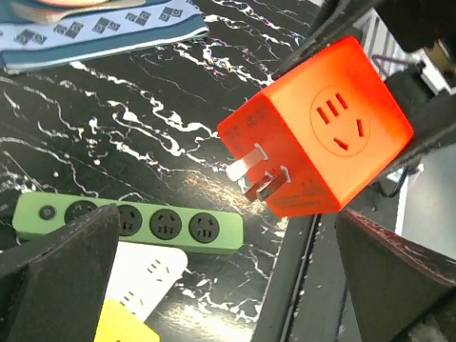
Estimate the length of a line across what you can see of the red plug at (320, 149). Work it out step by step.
Real size ≈ 5.8 cm
Opposite edges: (275, 82), (353, 198)
Size in the image = sqrt((353 - 275)^2 + (198 - 82)^2) = 140 px
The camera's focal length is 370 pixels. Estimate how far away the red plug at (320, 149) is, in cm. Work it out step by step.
Distance = focal length * real size / size in the image = 370 * 5.8 / 140 = 15.3 cm
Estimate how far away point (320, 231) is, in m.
0.512
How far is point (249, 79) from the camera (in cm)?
59.4
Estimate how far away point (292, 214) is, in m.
0.174
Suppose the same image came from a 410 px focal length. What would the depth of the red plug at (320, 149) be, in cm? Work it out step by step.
Distance = focal length * real size / size in the image = 410 * 5.8 / 140 = 17.0 cm
